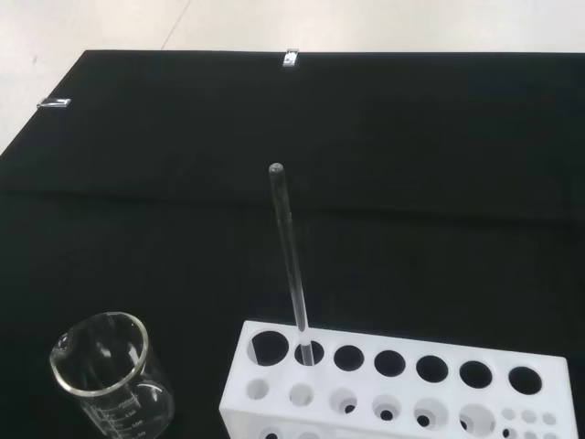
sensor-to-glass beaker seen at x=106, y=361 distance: 44.3 cm.
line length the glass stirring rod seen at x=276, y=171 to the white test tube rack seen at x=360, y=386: 17.0 cm.
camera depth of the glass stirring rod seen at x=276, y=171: 29.9 cm.
